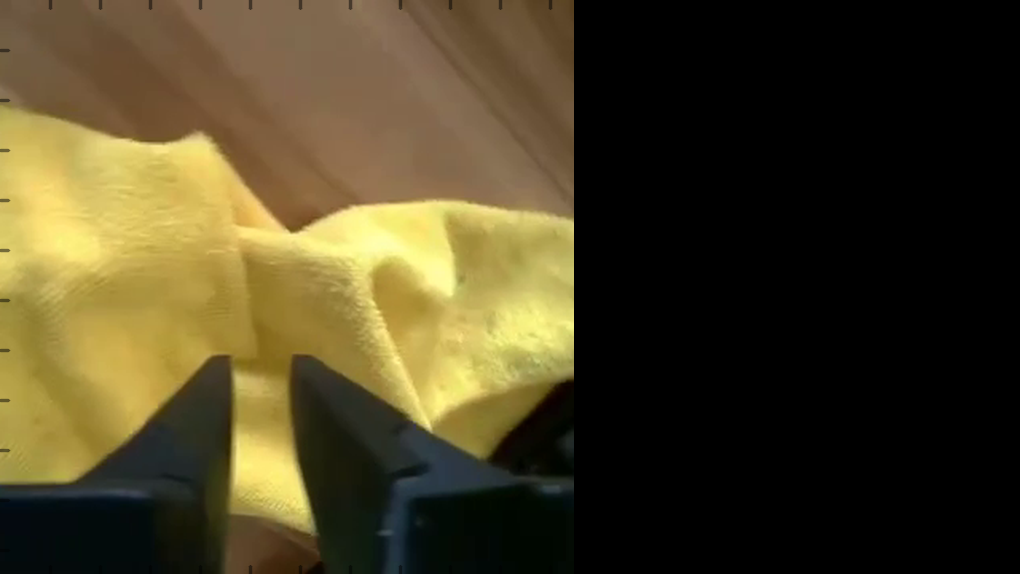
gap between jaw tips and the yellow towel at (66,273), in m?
0.060 m
